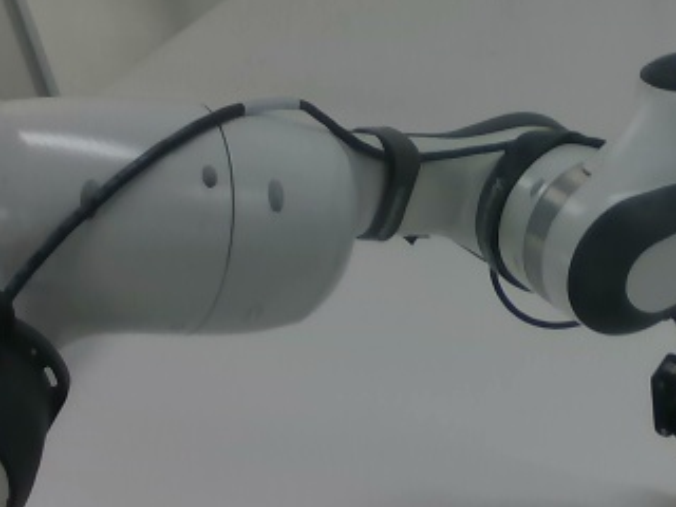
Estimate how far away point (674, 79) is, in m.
0.725
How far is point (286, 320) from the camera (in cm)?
60.4
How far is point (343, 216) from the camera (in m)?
0.602
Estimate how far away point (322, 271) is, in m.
0.595
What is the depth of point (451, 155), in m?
0.768
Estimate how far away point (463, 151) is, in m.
0.776
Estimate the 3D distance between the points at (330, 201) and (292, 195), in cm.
2.2
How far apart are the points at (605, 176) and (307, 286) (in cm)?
20.1
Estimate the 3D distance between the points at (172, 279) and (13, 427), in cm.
9.2
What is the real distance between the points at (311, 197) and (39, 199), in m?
0.120
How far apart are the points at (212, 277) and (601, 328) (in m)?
0.252
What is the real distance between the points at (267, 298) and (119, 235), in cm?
7.7
